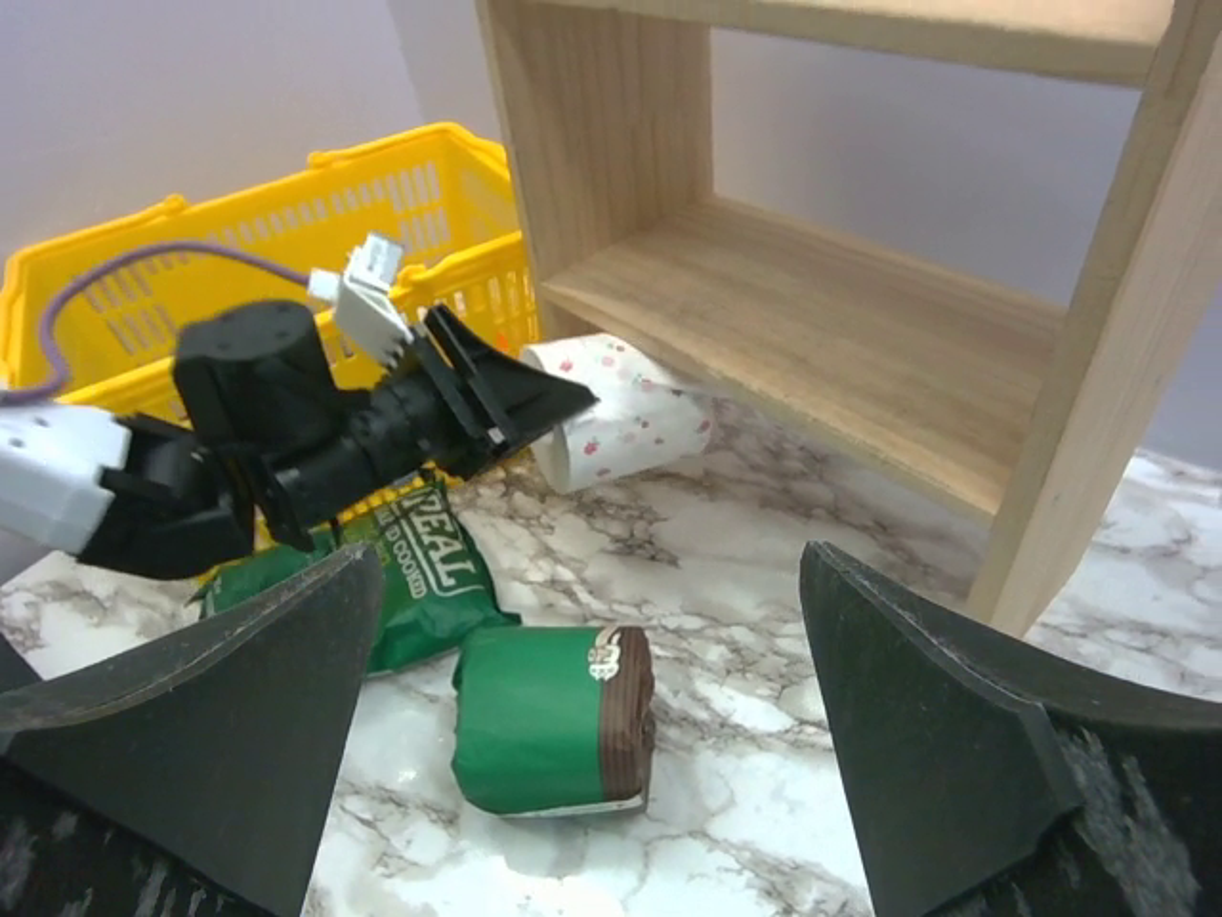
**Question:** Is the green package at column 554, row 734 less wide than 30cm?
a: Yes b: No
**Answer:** a

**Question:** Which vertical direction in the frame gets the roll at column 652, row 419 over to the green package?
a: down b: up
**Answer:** a

